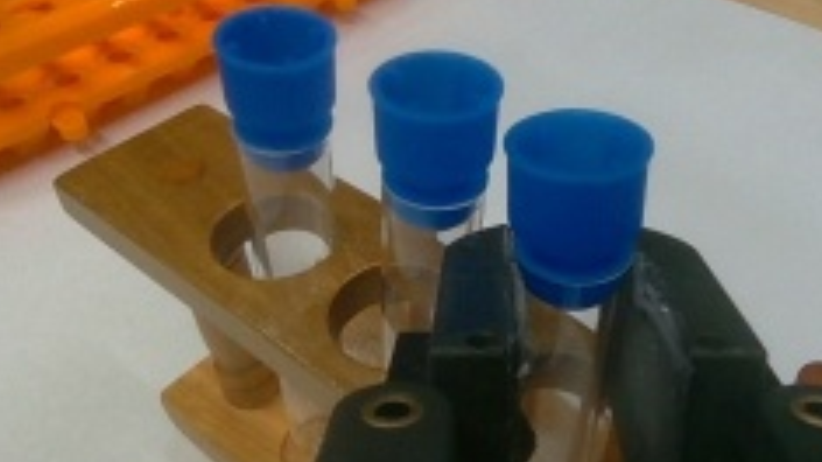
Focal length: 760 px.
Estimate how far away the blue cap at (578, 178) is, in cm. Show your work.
True size ≈ 2.0 cm
Opposite edges: (578, 110), (578, 306)
Size in the image = 306 - 110 = 196 px
Depth = focal length × true size / size in the image = 760 × 2.0 / 196 = 7.8 cm
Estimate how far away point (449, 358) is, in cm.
7.3
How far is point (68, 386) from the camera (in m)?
0.212
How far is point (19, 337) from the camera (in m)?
0.225
